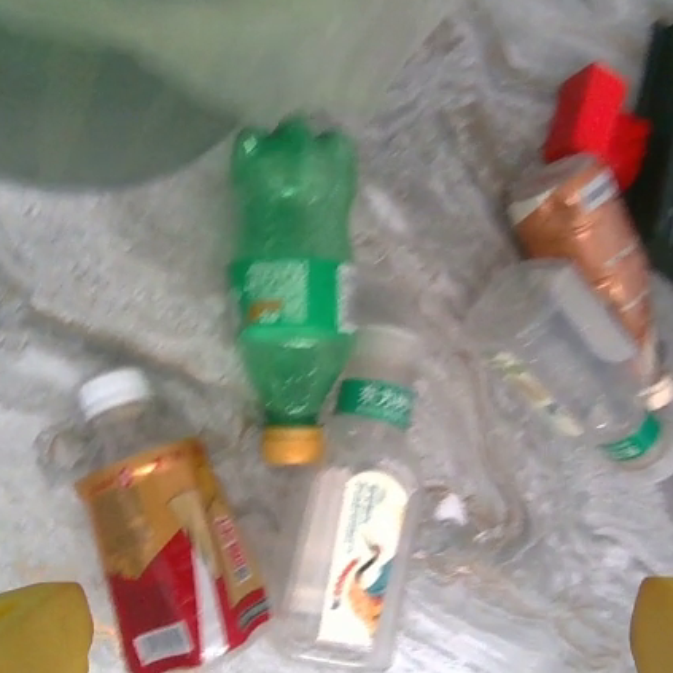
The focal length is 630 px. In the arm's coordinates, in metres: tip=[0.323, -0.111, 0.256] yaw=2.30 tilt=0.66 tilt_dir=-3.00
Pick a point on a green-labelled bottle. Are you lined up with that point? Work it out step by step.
Green-labelled bottle: at (295, 174)
Where the gripper would land, going straight down: (186, 501)
Error right in the picture ≈ 0.046 m
Error up in the picture ≈ 0.148 m
Picture right, in the arm's axes = (cos(yaw), sin(yaw)) = (cos(2.30), sin(2.30)) = (-0.666, 0.746)
Picture up, in the arm's axes = (-sin(yaw), cos(yaw)) = (-0.746, -0.666)
Move = error right × picture right + error up × picture up = 0.046 × (-0.666, 0.746) + 0.148 × (-0.746, -0.666) = (-0.141, -0.064) m
Target = tip + move = (0.323, -0.111) + (-0.141, -0.064) = (0.182, -0.175) m
Distance to move = √((-0.141)² + (-0.064)²) = 0.155 m
Lined up (within 0.02 m)? 0.155 ≥ 0.02, so no
